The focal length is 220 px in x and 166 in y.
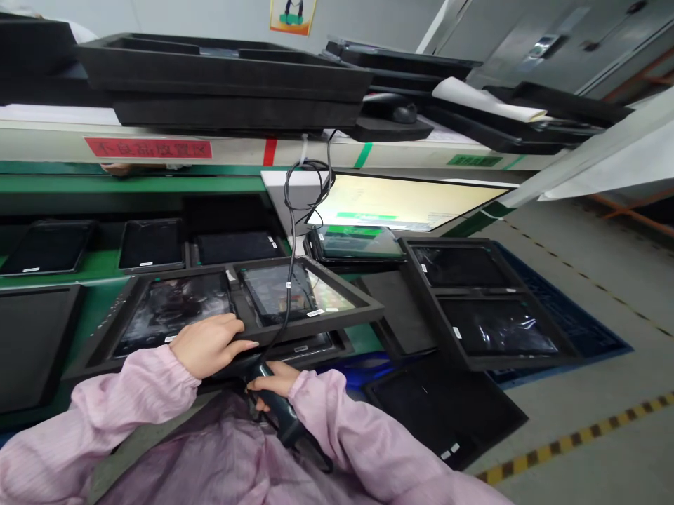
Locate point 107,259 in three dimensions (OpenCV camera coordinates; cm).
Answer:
(-63.5, 2.7, 48.1)

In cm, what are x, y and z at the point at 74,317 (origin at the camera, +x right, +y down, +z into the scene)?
(-58.7, 19.9, 37.1)

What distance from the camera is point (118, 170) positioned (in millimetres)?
696

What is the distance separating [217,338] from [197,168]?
1052 millimetres

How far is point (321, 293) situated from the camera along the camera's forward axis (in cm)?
44.1

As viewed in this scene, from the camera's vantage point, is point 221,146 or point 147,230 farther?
point 147,230

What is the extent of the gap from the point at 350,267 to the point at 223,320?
19.54 inches

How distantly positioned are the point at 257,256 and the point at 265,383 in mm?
433

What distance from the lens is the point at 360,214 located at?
692 millimetres

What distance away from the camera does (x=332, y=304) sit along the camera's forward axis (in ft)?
1.349

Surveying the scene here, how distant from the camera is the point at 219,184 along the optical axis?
34.72 inches

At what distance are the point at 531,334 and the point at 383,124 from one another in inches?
29.71

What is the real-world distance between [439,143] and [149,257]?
766 mm

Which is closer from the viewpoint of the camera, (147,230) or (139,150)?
(139,150)

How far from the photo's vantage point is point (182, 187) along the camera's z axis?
80.2 centimetres

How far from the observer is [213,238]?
643 millimetres

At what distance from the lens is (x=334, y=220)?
71.6 cm

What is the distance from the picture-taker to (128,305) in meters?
0.318

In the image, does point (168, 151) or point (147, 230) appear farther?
point (147, 230)

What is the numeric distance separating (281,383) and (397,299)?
447 millimetres

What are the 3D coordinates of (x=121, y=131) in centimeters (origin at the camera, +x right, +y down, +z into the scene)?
(-25.2, -19.5, 20.7)
